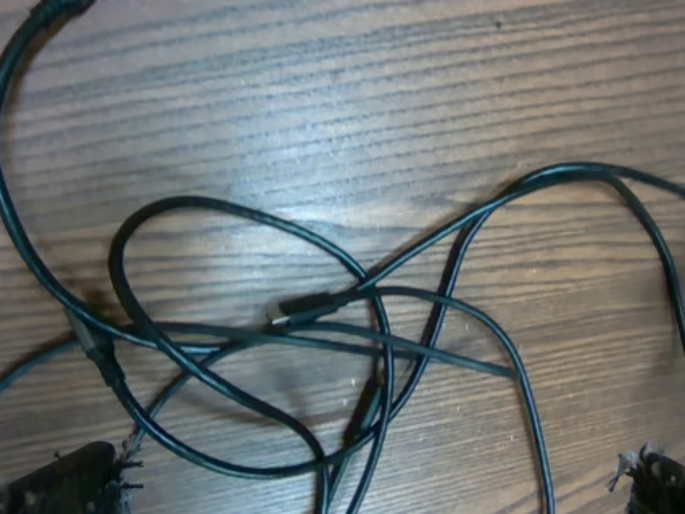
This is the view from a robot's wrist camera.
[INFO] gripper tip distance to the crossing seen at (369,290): 16 centimetres
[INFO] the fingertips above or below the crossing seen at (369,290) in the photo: below
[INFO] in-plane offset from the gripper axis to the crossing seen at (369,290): left by 1 centimetre / down by 4 centimetres
